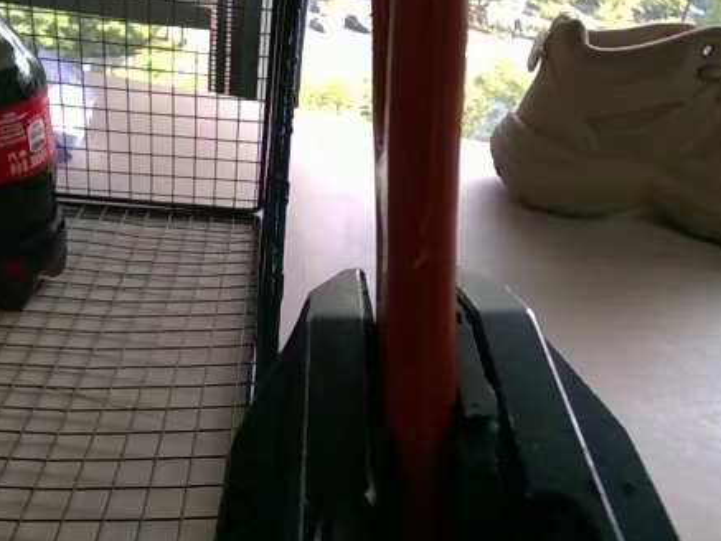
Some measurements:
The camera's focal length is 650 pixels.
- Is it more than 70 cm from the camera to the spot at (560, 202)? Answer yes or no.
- no
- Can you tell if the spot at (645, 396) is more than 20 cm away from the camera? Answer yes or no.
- yes
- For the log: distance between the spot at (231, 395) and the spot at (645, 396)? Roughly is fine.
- 19 cm
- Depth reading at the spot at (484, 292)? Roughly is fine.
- 8 cm
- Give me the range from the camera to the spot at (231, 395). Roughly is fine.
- 26 cm
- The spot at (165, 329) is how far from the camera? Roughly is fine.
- 29 cm
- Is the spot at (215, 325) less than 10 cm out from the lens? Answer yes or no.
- no
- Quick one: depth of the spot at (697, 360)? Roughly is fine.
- 33 cm
